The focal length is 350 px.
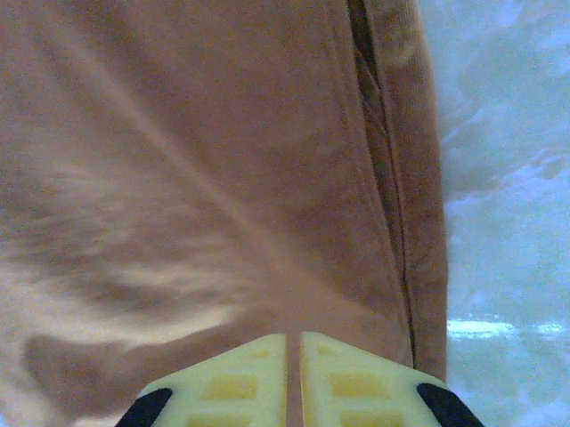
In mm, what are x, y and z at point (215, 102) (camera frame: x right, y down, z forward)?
(-29, -44, 138)

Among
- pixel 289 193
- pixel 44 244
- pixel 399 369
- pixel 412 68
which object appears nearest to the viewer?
pixel 399 369

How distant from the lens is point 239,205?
145mm

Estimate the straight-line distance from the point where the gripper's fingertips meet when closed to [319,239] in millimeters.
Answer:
55

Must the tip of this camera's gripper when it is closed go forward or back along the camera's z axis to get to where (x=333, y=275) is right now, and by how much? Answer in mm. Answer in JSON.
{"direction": "forward", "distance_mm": 49}

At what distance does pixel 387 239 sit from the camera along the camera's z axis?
133 mm

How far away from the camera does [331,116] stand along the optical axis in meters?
0.130

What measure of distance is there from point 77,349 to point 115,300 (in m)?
0.038

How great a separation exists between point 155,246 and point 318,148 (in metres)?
0.087

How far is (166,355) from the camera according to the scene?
0.539ft

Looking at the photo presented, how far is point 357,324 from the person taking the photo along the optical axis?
14.3 centimetres

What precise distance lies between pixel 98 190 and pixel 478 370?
0.181 m

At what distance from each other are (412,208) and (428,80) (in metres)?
0.045

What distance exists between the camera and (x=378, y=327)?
0.463 feet

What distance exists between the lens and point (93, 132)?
0.154 metres

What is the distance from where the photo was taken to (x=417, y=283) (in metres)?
0.133

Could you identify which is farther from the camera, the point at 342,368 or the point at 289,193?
the point at 289,193

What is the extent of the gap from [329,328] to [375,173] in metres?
0.067

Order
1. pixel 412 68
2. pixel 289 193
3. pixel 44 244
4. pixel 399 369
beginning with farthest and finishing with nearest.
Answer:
pixel 44 244 → pixel 289 193 → pixel 412 68 → pixel 399 369

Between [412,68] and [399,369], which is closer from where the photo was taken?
[399,369]

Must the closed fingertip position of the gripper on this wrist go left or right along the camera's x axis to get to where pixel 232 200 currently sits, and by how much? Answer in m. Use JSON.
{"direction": "left", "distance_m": 0.025}

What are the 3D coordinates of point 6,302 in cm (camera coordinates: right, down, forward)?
(-14.5, 4.6, 17.7)

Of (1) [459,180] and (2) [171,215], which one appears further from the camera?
(2) [171,215]

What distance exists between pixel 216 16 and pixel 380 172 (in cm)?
8.5

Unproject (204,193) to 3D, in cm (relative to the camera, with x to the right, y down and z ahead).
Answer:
(-3.5, -0.9, 14.8)

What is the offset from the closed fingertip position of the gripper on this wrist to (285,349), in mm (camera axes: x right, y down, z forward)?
(-2, -5, -12)

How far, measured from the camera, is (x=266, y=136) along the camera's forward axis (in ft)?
0.451
